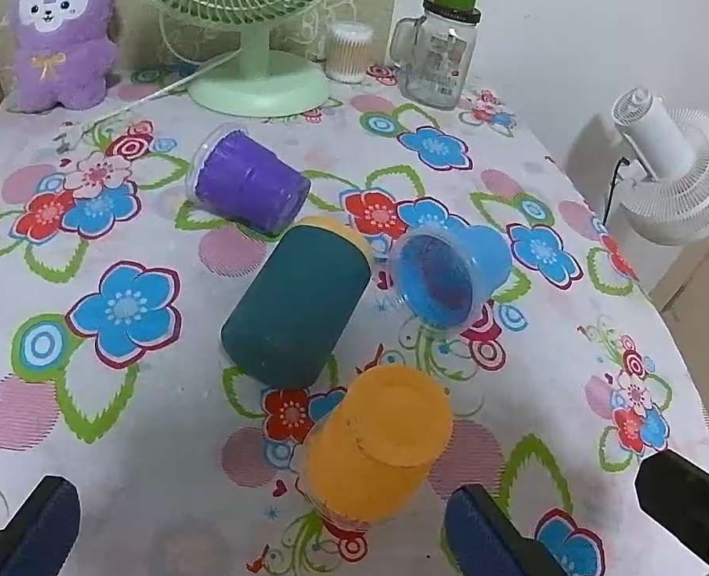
Q1. What's the distance from my viewpoint to the spot at <411, 291>?
[A] 19 cm
[B] 36 cm
A1. [B]

Q2. whats closer to the camera the spot at <167, 114> or the spot at <9, 355>
[A] the spot at <167, 114>
[B] the spot at <9, 355>
A2. [B]

Q3. Along the viewing direction, how far away is the spot at <129, 27>?
[A] 53 cm
[B] 28 cm
A3. [A]

Q4. What's the camera depth reading for the spot at <41, 312>?
[A] 30 cm
[B] 16 cm
A4. [A]

Q5. Give me the depth of the spot at <193, 432>.
[A] 15 cm
[B] 27 cm
[C] 9 cm
A5. [B]

Q6. Work out how far the spot at <326, 192> is from the camera's viewpoint.
[A] 5 cm
[B] 10 cm
[C] 21 cm
[D] 44 cm
A6. [D]

Q7. Based on this photo, what's the distance between the spot at <326, 192> and the spot at <193, 432>?
[A] 25 cm
[B] 13 cm
A7. [A]

